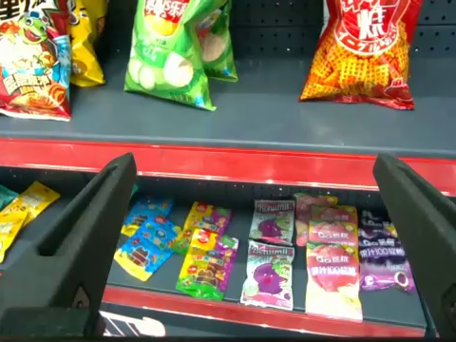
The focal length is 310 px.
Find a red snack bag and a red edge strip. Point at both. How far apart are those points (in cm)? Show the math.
Red snack bag: pixel (359, 71), depth ≈ 39.8 cm
Red edge strip: pixel (123, 295), depth ≈ 68.8 cm
Difference in the image plane ≈ 56.6 cm
Depth difference = 68.8 - 39.8 = 29.0 cm
Total distance = √(difference in the image plane² + depth difference²) = √(56.6² + 29.0²) = 63.6 cm
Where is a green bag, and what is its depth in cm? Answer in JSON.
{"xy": [164, 72], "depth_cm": 42.0}
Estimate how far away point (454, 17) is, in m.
0.513
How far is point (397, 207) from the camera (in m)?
0.111
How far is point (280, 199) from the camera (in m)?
0.833
